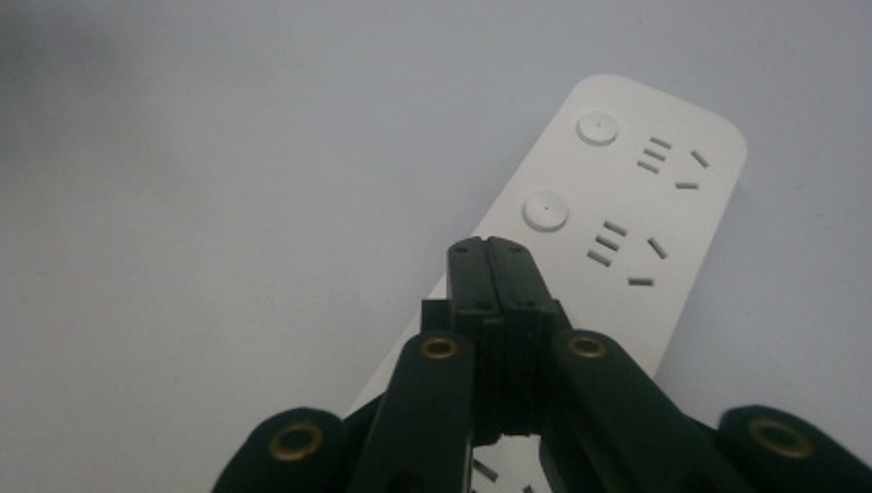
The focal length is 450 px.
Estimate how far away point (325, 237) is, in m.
0.183
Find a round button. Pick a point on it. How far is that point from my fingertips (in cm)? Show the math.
Where the fingertips would meet: pixel (470, 272), depth ≈ 11.2 cm
Round button: pixel (546, 210), depth ≈ 14.8 cm
Ahead = object depth - fingertip depth = 14.8 - 11.2 = 3.6 cm
Right of the fingertips ≈ 2.8 cm
Down from the fingertips ≈ -1.8 cm
Total distance = √(ahead² + right² + down²) = √(3.6² + 2.8² + (-1.8)²) = 4.9 cm
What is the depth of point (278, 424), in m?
0.058
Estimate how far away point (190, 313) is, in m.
0.168
